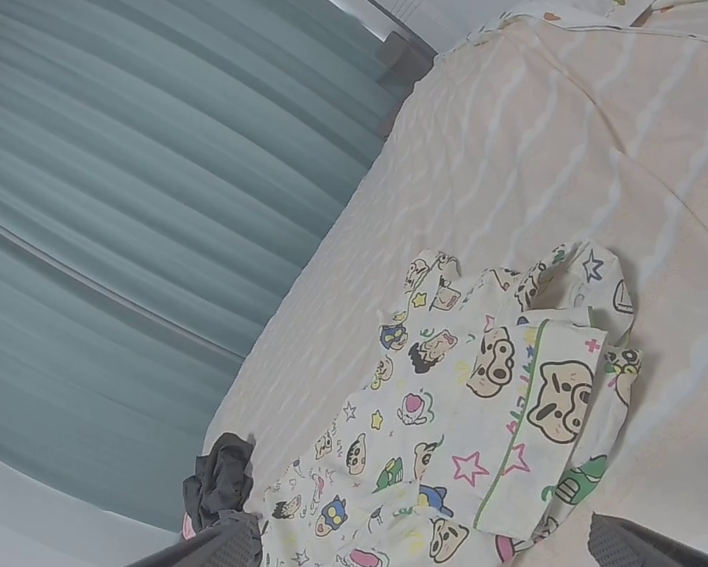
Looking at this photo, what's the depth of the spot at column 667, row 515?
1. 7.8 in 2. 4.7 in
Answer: 2
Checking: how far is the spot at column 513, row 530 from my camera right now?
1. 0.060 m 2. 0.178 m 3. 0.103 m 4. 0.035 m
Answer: 2
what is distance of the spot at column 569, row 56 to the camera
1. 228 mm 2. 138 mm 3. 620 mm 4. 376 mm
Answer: 4
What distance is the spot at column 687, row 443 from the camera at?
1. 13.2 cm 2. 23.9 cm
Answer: 1
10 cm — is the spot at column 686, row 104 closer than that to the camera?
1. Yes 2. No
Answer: 2
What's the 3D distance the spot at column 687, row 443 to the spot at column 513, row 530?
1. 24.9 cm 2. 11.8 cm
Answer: 2
